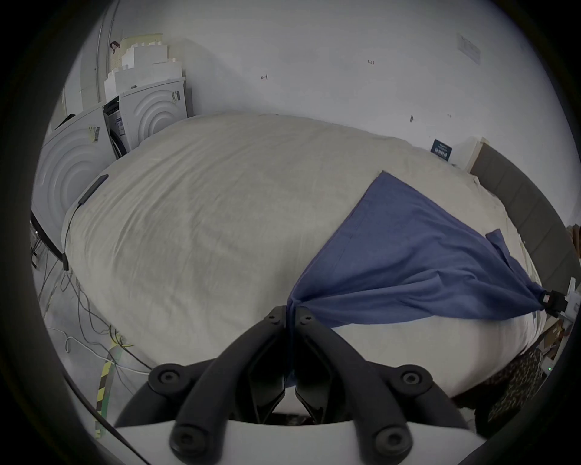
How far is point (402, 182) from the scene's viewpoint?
392 millimetres

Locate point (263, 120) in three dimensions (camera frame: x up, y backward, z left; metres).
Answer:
(0.584, -0.755, 0.141)

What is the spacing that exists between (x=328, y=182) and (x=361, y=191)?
0.252ft

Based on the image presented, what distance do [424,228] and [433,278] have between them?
0.393 feet

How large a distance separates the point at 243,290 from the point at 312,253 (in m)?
0.104

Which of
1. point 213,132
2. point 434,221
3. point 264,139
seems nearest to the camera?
point 434,221

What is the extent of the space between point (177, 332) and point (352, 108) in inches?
49.13

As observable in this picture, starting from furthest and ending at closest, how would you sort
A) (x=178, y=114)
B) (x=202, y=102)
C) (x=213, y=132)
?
(x=202, y=102) → (x=178, y=114) → (x=213, y=132)

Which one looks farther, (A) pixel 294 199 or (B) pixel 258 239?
(A) pixel 294 199

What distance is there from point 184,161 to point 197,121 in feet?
1.990

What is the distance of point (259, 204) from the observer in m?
0.293

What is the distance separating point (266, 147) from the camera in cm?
46.6

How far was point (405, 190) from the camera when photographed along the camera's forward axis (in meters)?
0.367

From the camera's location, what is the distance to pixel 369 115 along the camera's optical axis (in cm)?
84.5

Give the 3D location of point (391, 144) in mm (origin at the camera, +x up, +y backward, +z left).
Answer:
(443, -692, -502)

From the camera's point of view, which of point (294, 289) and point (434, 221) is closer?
point (294, 289)

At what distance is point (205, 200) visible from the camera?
294 millimetres

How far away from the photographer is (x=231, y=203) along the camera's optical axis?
0.957 feet

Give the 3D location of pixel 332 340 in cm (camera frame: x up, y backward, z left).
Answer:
(-5.0, -6.8, -1.9)

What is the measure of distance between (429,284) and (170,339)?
34.7 cm

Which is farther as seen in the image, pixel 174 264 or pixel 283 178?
pixel 283 178

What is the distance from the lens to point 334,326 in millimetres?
165

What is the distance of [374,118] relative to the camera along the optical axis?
849 millimetres
